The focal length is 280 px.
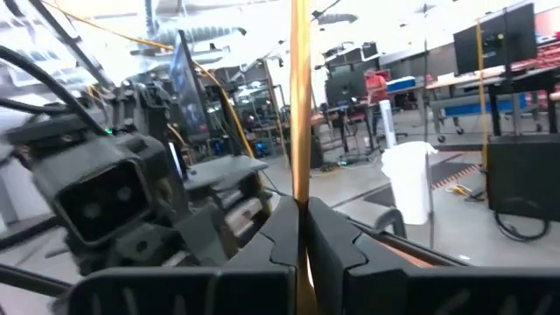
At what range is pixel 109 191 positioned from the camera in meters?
0.168

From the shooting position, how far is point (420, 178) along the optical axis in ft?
6.977

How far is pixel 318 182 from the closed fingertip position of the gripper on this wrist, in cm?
417.4

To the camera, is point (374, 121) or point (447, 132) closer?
point (447, 132)

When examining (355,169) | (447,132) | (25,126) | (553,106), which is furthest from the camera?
(447,132)

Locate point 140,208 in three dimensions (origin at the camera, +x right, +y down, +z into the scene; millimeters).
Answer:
(-88, 32, 181)

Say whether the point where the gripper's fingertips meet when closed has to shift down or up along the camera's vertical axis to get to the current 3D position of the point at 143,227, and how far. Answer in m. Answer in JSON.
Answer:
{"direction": "down", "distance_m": 0.025}

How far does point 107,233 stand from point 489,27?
10.346 ft

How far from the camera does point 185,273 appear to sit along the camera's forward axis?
3.4cm

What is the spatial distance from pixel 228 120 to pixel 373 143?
424.2 centimetres

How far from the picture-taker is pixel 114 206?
171mm

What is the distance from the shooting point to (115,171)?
168 mm

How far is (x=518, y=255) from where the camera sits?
65.77 inches

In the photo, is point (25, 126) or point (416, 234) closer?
point (25, 126)

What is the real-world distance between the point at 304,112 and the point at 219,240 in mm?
117

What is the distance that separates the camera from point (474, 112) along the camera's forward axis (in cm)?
401.2

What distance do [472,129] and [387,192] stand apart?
97.63 inches

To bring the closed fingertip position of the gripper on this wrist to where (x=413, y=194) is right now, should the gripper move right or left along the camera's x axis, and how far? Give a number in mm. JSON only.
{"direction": "right", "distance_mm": 1066}

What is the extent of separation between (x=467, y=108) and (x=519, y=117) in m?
0.677

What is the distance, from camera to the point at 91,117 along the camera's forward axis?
0.207m

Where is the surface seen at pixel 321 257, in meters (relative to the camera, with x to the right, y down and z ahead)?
(0.013, 0.029, 0.083)

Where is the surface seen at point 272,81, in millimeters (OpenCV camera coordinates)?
(-104, -1562, 5696)

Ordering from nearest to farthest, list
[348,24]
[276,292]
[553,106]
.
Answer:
1. [276,292]
2. [553,106]
3. [348,24]

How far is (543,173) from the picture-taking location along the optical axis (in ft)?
6.057

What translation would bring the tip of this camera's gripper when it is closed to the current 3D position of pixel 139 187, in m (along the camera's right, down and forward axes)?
(-0.098, -0.001, 0.069)

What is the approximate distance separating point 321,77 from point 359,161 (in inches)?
67.87

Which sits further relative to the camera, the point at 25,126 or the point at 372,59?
the point at 372,59
